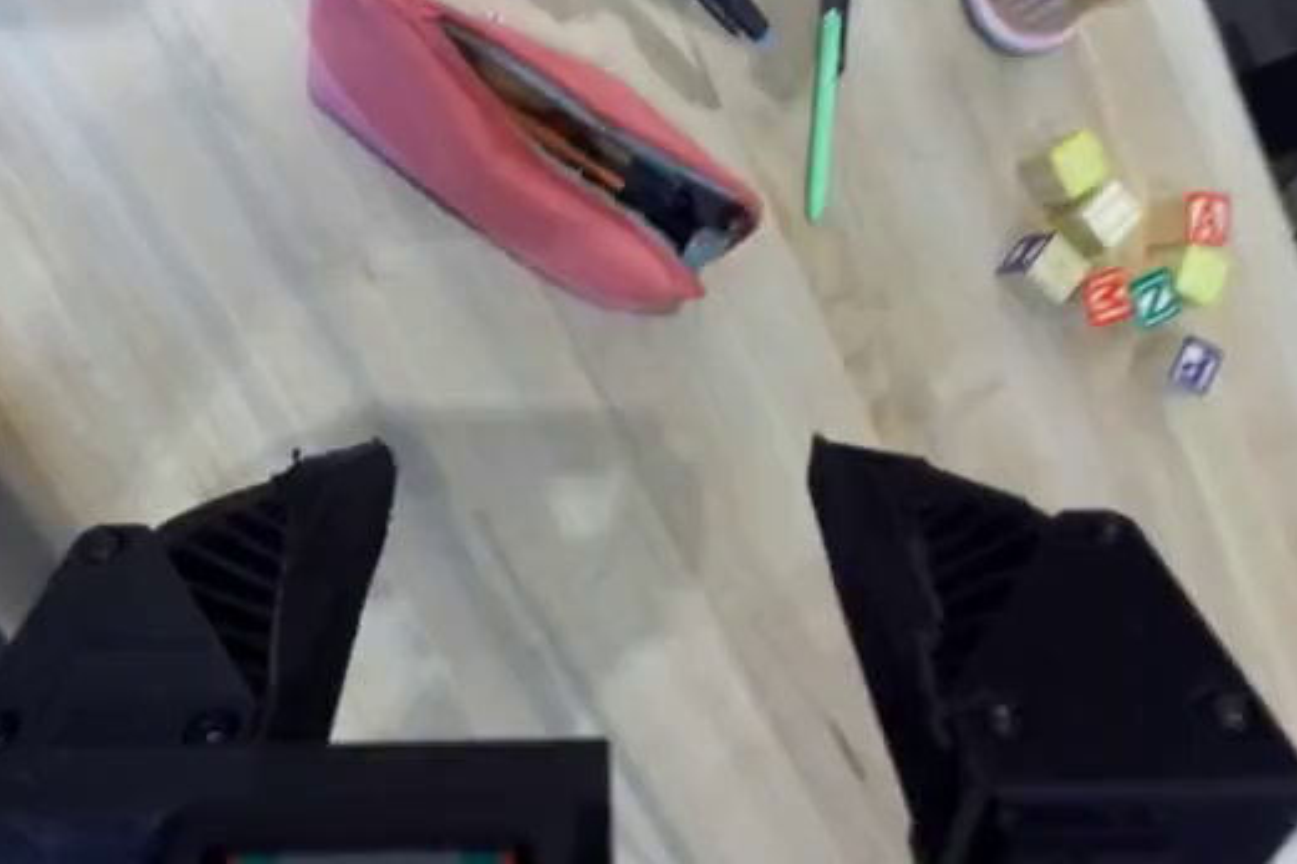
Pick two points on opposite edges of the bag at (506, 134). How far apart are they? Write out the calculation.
True size ~ 9.0 cm
Opposite edges: (451, 210), (566, 53)
Size in the image = sqrt((566 - 451)**2 + (210 - 53)**2) = 195 px
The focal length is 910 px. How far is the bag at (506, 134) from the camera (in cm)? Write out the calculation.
Distance = focal length * true size / size in the image = 910 * 9.0 / 195 = 42.0 cm
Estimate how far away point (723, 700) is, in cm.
52.3
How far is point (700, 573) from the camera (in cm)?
51.5
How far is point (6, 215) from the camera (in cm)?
42.8
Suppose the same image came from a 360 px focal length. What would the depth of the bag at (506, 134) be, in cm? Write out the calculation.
Distance = focal length * true size / size in the image = 360 * 9.0 / 195 = 16.6 cm
